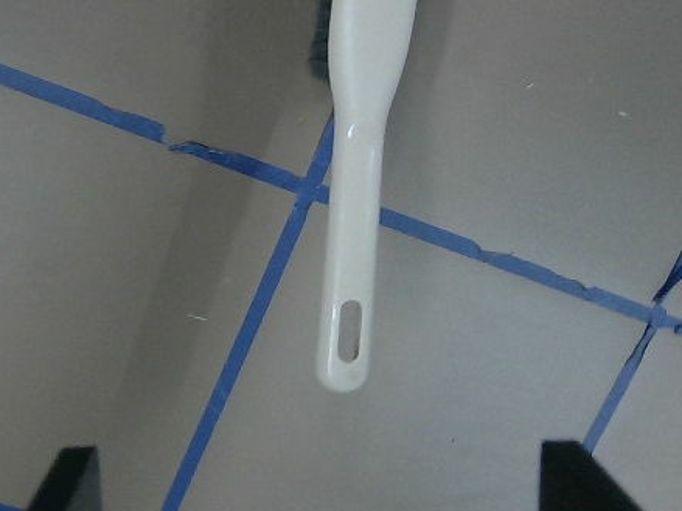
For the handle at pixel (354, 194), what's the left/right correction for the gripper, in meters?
Right: 0.030 metres
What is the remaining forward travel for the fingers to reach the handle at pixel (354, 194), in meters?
Around 0.176 metres
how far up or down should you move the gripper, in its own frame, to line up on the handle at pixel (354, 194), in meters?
Up: 0.044 metres
